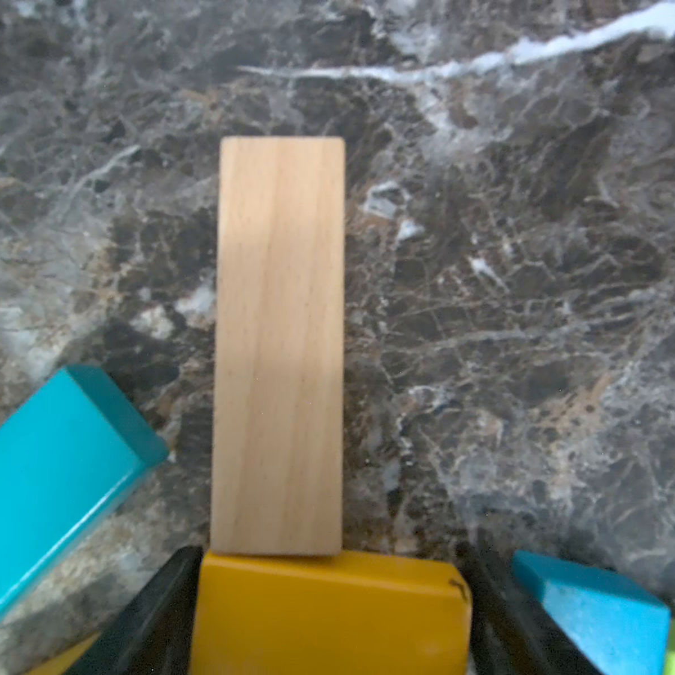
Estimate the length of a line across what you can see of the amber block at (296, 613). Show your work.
Real size ≈ 5.8 cm
Endpoints: (196, 613), (470, 613)
Apparent size = 470 - 196 = 274 px
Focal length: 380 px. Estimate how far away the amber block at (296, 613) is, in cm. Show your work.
Distance = focal length × real size / apparent size = 380 × 5.8 / 274 = 8.0 cm
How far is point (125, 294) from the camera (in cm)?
10.2
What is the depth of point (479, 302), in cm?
10.2
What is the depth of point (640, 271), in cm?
10.2
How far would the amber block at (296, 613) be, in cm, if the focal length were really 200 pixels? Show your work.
Distance = focal length × real size / apparent size = 200 × 5.8 / 274 = 4.2 cm
